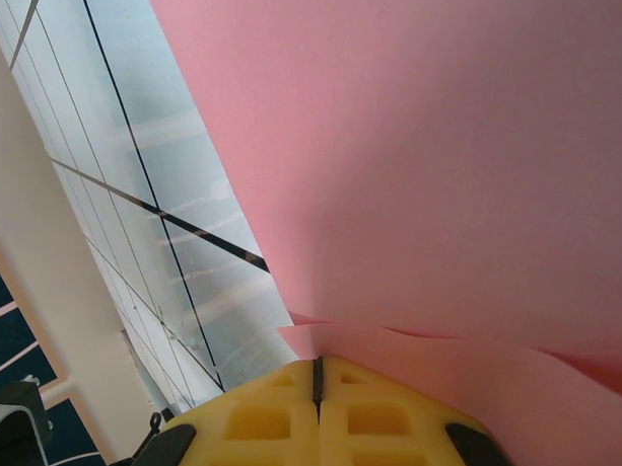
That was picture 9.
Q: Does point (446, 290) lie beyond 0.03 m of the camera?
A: yes
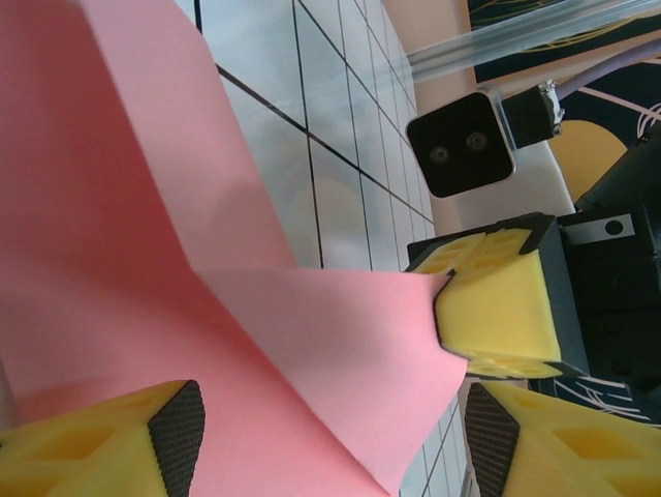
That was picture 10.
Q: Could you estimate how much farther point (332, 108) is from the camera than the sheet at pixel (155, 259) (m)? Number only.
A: 0.183
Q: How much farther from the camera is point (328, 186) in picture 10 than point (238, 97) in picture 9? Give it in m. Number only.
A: 0.198
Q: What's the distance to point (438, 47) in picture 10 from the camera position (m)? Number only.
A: 0.730
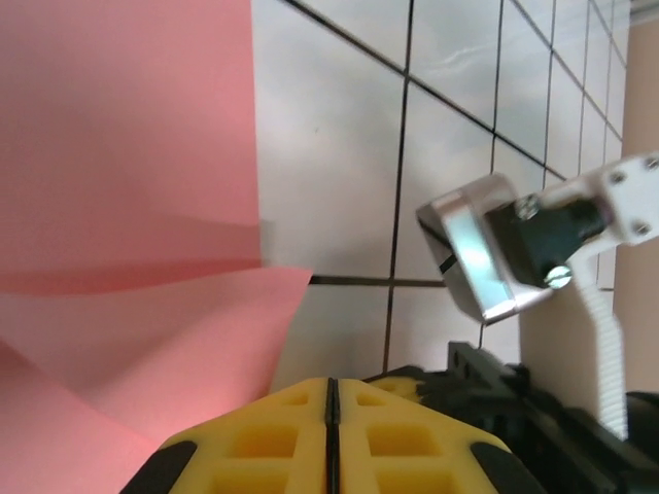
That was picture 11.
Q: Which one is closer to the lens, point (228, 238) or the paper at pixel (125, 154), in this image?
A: paper at pixel (125, 154)
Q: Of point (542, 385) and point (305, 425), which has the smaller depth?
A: point (305, 425)
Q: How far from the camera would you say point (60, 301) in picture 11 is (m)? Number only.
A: 0.099
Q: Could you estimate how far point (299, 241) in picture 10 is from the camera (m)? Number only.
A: 0.228
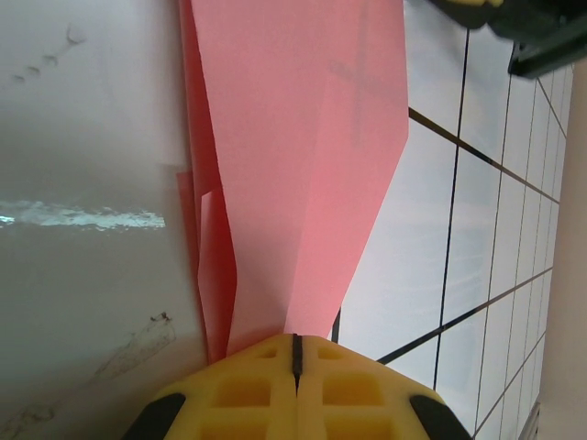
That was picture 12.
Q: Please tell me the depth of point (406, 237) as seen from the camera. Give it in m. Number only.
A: 0.152
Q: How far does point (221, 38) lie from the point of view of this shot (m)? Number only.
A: 0.076
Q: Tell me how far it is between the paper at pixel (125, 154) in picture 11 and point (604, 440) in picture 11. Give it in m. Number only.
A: 0.139
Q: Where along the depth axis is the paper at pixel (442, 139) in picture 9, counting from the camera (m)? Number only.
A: 0.049
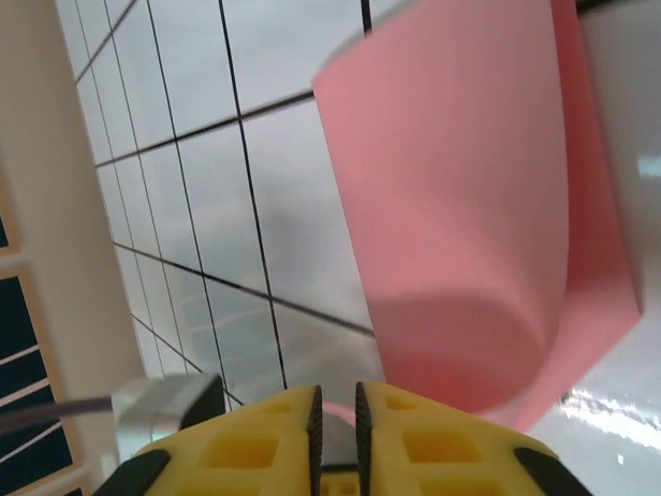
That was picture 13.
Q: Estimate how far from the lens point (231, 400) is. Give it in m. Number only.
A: 0.342
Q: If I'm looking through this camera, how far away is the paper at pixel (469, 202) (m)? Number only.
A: 0.128
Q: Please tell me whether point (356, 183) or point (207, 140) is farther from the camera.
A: point (207, 140)
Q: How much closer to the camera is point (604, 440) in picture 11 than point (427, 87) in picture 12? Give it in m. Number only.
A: 0.061
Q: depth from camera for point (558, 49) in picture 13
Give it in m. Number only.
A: 0.099
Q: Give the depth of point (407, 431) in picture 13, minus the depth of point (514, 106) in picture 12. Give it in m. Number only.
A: -0.208
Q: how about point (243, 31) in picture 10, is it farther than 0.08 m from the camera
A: yes
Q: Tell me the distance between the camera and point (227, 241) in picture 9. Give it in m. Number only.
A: 0.119
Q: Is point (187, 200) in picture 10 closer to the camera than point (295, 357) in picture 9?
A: no
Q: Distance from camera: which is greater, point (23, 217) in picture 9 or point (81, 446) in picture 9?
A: point (81, 446) in picture 9
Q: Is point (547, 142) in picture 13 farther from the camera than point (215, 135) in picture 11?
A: no
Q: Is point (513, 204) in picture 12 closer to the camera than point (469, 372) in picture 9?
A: no
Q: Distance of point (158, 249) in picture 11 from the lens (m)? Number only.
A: 0.116
